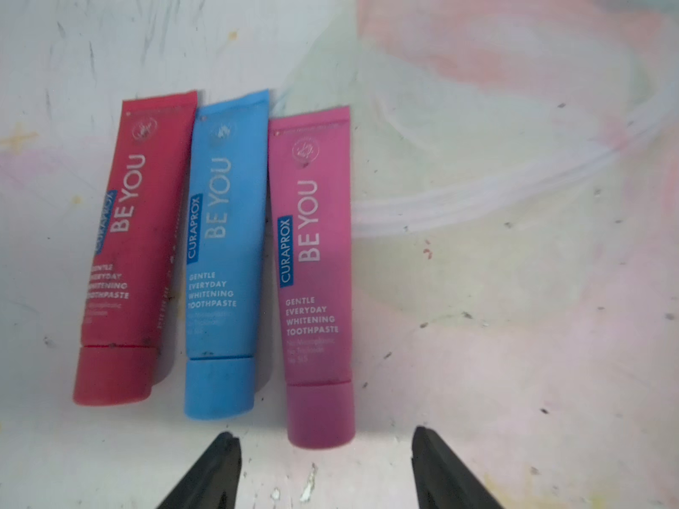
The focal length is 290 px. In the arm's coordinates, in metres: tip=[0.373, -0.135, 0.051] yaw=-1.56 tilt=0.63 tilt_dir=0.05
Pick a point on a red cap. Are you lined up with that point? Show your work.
Red cap: pixel (115, 370)
Spot straight below the gripper: (328, 415)
Error right in the picture: about -0.090 m
Error up in the picture: about 0.015 m
Picture right, in the arm's axes = (cos(yaw), sin(yaw)) = (cos(-1.56), sin(-1.56)) = (0.011, -1.000)
Picture up, in the arm's axes = (-sin(yaw), cos(yaw)) = (1.000, 0.011)
Move = error right * picture right + error up * picture up = -0.090 * (0.011, -1.000) + 0.015 * (1.000, 0.011) = (0.014, 0.090) m
New position = tip + move = (0.373, -0.135) + (0.014, 0.090) = (0.387, -0.045) m
Distance to move = sqrt(0.014^2 + 0.090^2) = 0.091 m
Lined up (within 0.02 m)? 0.091 >= 0.02, so no
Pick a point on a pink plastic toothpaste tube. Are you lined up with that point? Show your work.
Pink plastic toothpaste tube: pixel (310, 165)
Spot straight below the gripper: (328, 415)
Error right in the picture: about -0.008 m
Error up in the picture: about 0.105 m
Picture right, in the arm's axes = (cos(yaw), sin(yaw)) = (cos(-1.56), sin(-1.56)) = (0.011, -1.000)
Picture up, in the arm's axes = (-sin(yaw), cos(yaw)) = (1.000, 0.011)
Move = error right * picture right + error up * picture up = -0.008 * (0.011, -1.000) + 0.105 * (1.000, 0.011) = (0.105, 0.009) m
New position = tip + move = (0.373, -0.135) + (0.105, 0.009) = (0.478, -0.126) m
Distance to move = sqrt(0.105^2 + 0.009^2) = 0.105 m
Lined up (within 0.02 m)? 0.105 >= 0.02, so no
